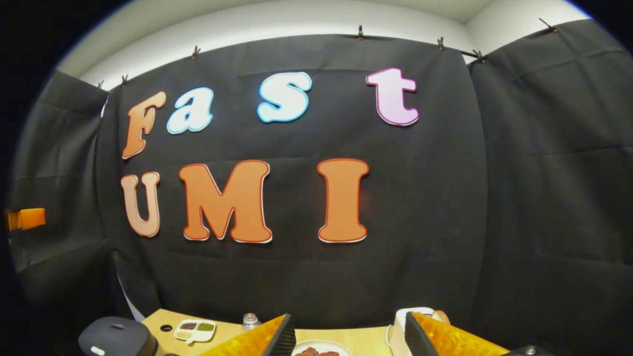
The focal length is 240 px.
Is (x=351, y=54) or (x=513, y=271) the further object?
(x=351, y=54)

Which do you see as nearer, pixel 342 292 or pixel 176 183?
pixel 342 292

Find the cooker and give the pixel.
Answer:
(115,345)

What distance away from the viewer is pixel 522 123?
21.64 inches

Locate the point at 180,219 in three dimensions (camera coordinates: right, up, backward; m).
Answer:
(-0.508, -0.147, -0.737)

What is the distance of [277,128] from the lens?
29.25 inches

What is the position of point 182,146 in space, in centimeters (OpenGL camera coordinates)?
(-50.4, 15.2, -76.3)

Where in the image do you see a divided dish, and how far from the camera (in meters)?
(193,330), 0.566 meters

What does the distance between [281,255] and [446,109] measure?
2.701 ft

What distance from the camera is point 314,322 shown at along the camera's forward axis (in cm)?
66.3

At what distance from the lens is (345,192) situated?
70.6cm

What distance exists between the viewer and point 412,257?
2.193 feet

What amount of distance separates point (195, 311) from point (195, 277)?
18.5 cm

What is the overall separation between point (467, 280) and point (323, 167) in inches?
27.64

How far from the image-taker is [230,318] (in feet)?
2.257

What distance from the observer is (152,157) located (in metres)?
0.770

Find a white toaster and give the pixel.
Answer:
[403,344]

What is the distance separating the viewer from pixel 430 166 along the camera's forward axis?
703mm

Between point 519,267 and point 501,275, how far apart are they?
0.271 ft

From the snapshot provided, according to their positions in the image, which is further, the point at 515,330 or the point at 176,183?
the point at 176,183

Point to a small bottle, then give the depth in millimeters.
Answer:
(251, 320), 470 millimeters
